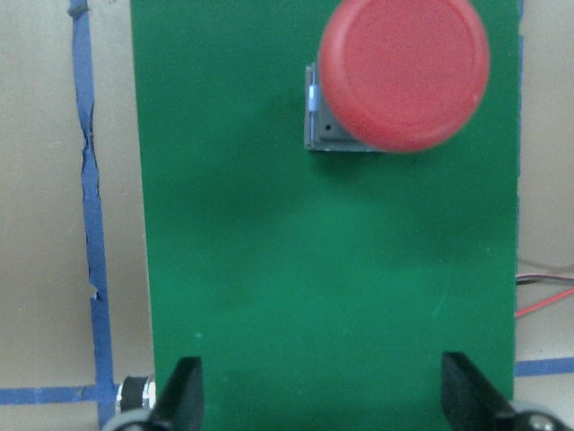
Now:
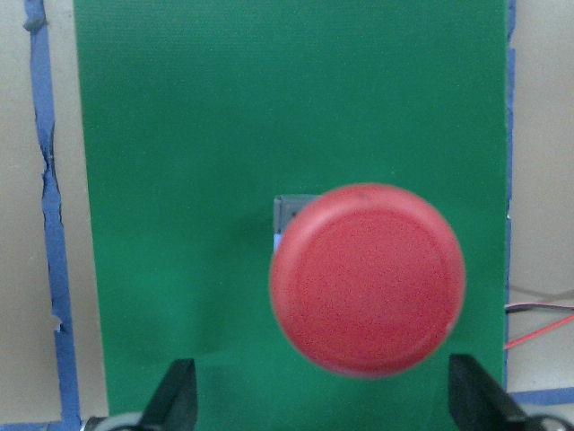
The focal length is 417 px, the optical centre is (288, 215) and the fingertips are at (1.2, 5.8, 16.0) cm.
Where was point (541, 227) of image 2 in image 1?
[548, 204]
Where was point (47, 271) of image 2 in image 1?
[84, 242]
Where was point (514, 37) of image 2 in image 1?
[522, 24]
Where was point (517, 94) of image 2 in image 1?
[525, 78]
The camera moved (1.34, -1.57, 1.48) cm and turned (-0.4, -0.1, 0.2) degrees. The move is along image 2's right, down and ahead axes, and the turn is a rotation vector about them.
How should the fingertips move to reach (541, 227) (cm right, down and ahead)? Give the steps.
In image 1: (548, 204)
Lens distortion: small
Without the rotation = (548, 204) rotated by (0.4, 0.1, -0.2) degrees = (549, 200)
Shift in y = 200 - 227 = -27 px
Pixels from centre = 200 - 215 = -15 px
Depth = (focal length * move down - pixels from centre * move ahead) / shift = (417 * (-1.57) - (-15) * 1.48) / (-27) = (-654.69 - (-22.2)) / (-27) = -632.49 / (-27) = 23.4 cm
Right of the camera = (x - centre x) * depth / focal length = (541 - 288) * 23.4 / 417 = 14.2 cm
Down from the camera = (y - centre y) * depth / focal length = (227 - 215) * 23.4 / 417 = 0.7 cm
Offset = (right, down, depth) - fingertips = (14.2, 0.7, 23.4) - (1.2, 5.8, 16.0) = (13.0, -5.1, 7.4) cm
Between the fingers? no
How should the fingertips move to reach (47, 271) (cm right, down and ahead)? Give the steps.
In image 1: (84, 242)
Lens distortion: small
Without the rotation = (84, 242) rotated by (0.4, 0.1, -0.2) degrees = (85, 240)
Shift in x = 85 - 47 = 38 px
Pixels from centre = 85 - 288 = -203 px
Depth = (focal length * move right - pixels from centre * move ahead) / shift = (417 * 1.34 - (-203) * 1.48) / 38 = (558.78 - (-300.44)) / 38 = 859.22 / 38 = 22.6 cm
Right of the camera = (x - centre x) * depth / focal length = (47 - 288) * 22.6 / 417 = -13.1 cm
Down from the camera = (y - centre y) * depth / focal length = (271 - 215) * 22.6 / 417 = 3.0 cm
Offset = (right, down, depth) - fingertips = (-13.1, 3.0, 22.6) - (1.2, 5.8, 16.0) = (-14.3, -2.8, 6.6) cm
Between the fingers? no
